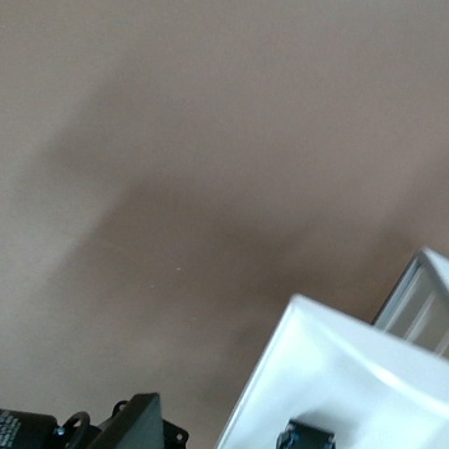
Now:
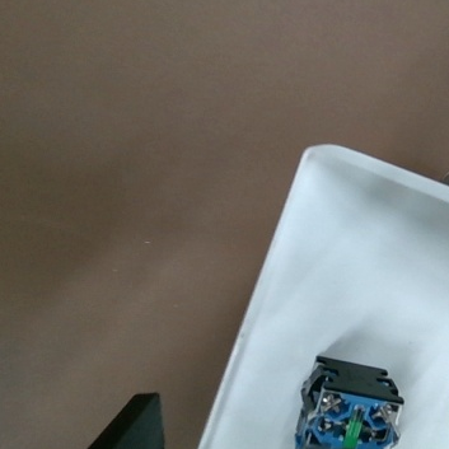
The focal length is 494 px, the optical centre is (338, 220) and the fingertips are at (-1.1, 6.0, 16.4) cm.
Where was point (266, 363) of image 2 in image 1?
[256, 420]
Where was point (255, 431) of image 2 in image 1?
out of view
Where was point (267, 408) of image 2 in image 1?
[255, 446]
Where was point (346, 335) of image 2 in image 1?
[311, 409]
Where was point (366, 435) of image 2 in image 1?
out of view
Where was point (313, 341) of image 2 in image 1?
[289, 410]
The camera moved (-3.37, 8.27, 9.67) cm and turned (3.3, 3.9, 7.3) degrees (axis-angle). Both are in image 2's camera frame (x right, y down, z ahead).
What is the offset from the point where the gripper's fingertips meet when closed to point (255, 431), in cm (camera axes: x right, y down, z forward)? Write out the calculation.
In image 1: out of view, so can't triangulate
Depth ≈ 21.4 cm
Right of the camera = (x - centre x) · depth / focal length = (255 - 338) · 21.4 / 494 = -3.6 cm
Down from the camera = (y - centre y) · depth / focal length = (431 - 220) · 21.4 / 494 = 9.1 cm
From the fingertips = (right, down, depth) - fingertips = (-3.6, 9.1, 21.4) - (-1.1, 6.0, 16.4) = (-2.5, 3.1, 5.0) cm
Between the fingers? no
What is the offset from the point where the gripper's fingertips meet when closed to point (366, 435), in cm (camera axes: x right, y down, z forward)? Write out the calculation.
In image 1: out of view, so can't triangulate
Depth ≈ 20.3 cm
Right of the camera = (x - centre x) · depth / focal length = (366 - 338) · 20.3 / 494 = 1.2 cm
Down from the camera = (y - centre y) · depth / focal length = (435 - 220) · 20.3 / 494 = 8.8 cm
From the fingertips = (right, down, depth) - fingertips = (1.2, 8.8, 20.3) - (-1.1, 6.0, 16.4) = (2.3, 2.8, 3.9) cm
Between the fingers? no
